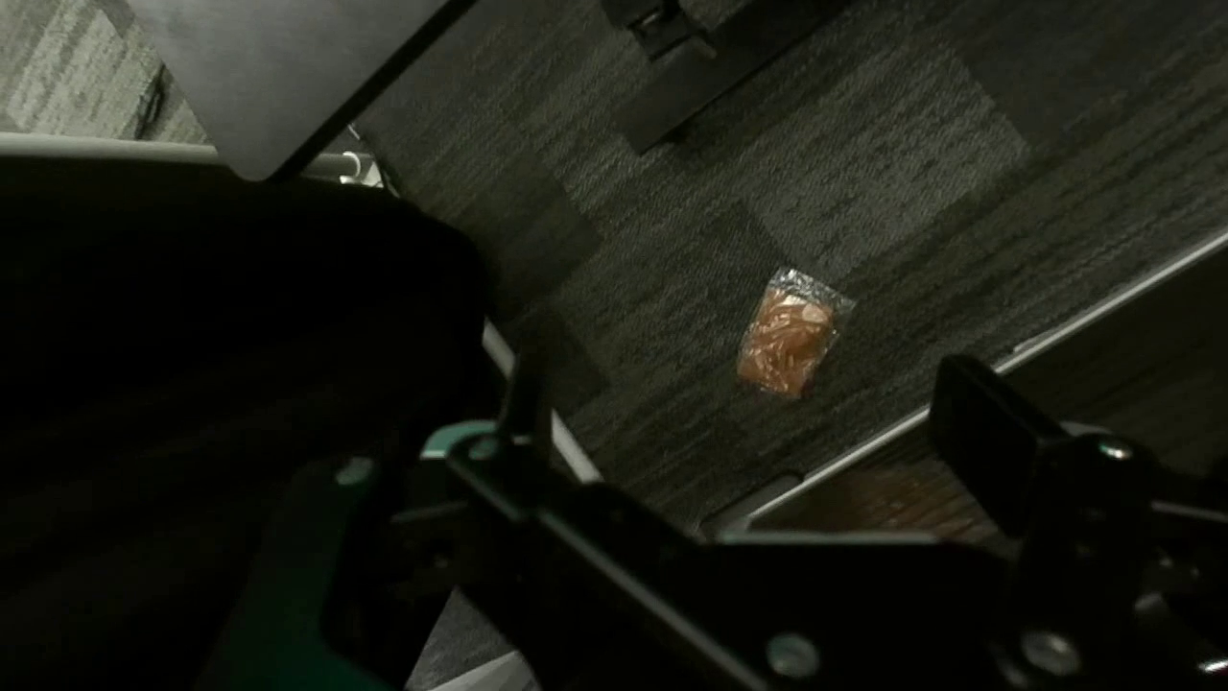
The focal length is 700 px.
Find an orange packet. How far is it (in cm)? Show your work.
Location: (791, 336)
Edge pixels: (764, 390), (818, 281)
Apparent size = √((818 − 764)² + (390 − 281)²) = 122 px
Real size ≈ 19.0 cm
Distance from the camera = focal length × real size / apparent size = 700 × 19.0 / 122 = 109.0 cm
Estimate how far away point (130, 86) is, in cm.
143.9
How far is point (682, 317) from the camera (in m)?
1.148
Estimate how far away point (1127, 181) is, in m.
0.897
